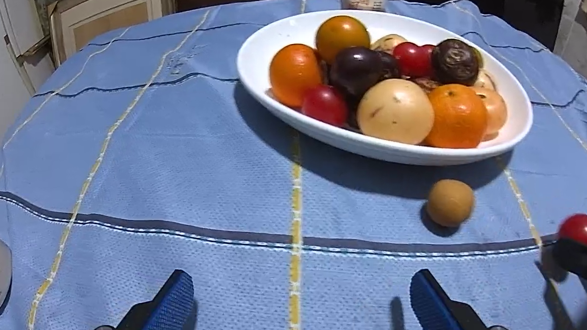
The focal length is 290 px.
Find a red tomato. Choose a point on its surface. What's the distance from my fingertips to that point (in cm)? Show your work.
Where the fingertips would meet: pixel (299, 271), depth ≈ 13.1 cm
Red tomato: pixel (325, 105), depth ≈ 16.6 cm
Ahead = object depth − fingertip depth = 16.6 − 13.1 = 3.5 cm
Right of the fingertips ≈ 1.5 cm
Down from the fingertips ≈ -8.7 cm
Distance = √(ahead² + right² + down²) = √(3.5² + 1.5² + (-8.7)²) = 9.5 cm
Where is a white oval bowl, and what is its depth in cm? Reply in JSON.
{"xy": [298, 29], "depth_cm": 27.8}
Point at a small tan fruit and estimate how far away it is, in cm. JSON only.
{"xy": [450, 204], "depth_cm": 13.8}
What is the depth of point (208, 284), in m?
0.135
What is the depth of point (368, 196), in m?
0.168
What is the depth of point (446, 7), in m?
0.427
